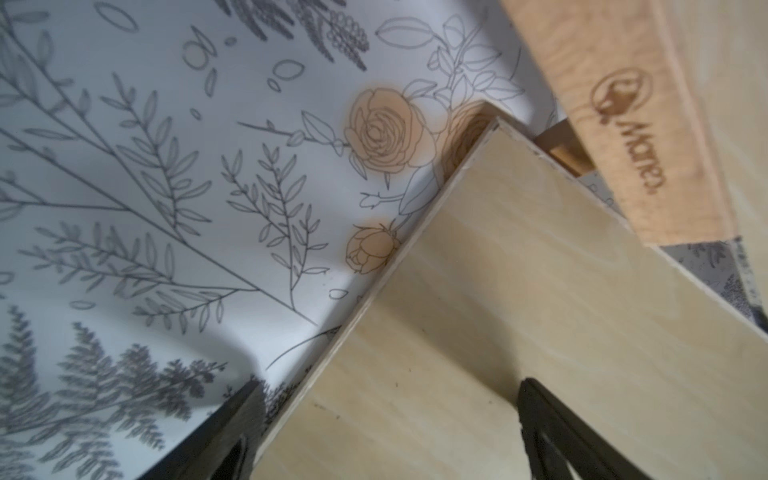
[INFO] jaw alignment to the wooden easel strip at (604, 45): 0.04 m to the right / 0.10 m up.
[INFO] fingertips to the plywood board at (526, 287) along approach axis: 0.03 m.
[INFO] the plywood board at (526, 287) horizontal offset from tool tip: 0.06 m to the right.
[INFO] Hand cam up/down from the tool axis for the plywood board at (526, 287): Up.
